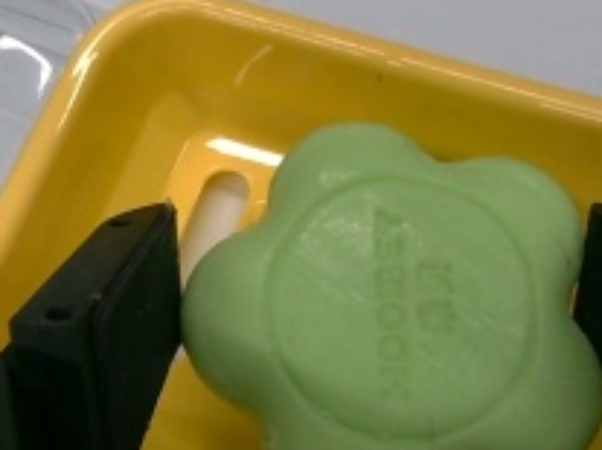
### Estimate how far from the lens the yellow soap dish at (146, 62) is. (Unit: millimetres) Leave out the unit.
125

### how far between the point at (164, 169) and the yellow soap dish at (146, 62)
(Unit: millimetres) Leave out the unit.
23

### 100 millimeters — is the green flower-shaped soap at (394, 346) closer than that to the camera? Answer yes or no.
yes

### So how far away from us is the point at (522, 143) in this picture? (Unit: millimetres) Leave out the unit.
116

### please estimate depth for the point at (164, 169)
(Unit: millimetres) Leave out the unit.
135

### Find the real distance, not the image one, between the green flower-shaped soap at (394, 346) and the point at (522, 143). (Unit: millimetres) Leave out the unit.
52

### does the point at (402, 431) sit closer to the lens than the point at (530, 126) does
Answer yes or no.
yes

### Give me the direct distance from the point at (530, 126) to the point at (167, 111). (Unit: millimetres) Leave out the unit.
73

